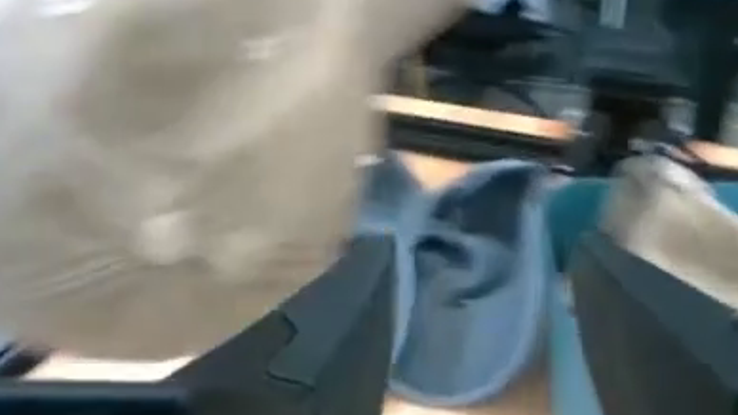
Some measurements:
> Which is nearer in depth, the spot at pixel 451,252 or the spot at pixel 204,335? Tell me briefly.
Pretty sure it's the spot at pixel 204,335.
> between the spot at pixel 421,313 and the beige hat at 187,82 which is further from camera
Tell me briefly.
That would be the spot at pixel 421,313.
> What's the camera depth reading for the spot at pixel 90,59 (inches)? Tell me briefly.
7.3 inches, roughly.
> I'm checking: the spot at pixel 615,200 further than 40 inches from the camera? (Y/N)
N.
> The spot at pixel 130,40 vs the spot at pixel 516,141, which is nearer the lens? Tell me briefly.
Closer: the spot at pixel 130,40
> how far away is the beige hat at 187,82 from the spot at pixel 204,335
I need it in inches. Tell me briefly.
It's about 3.5 inches.
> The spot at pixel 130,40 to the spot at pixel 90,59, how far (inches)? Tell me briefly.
Just about 0.5 inches.
